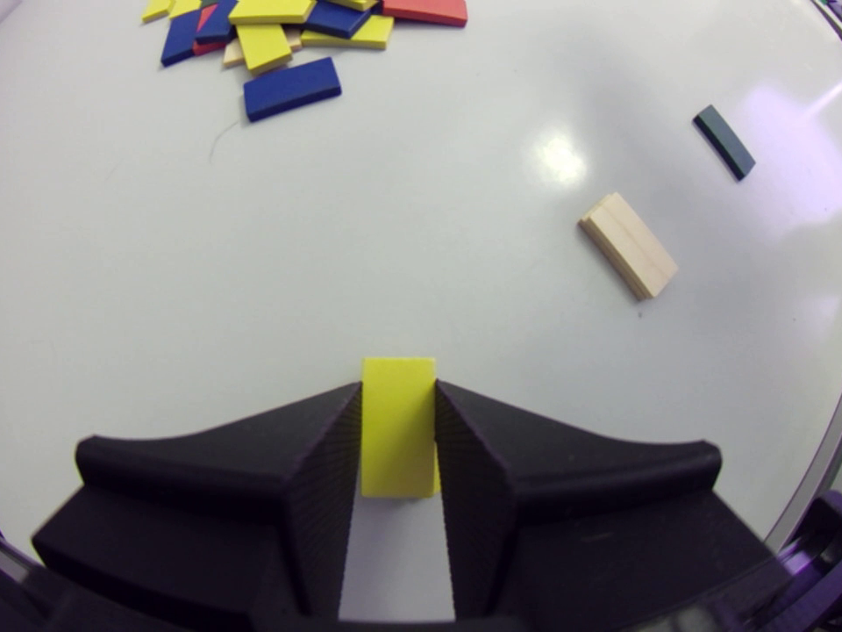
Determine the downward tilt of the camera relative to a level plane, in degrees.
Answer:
80 deg
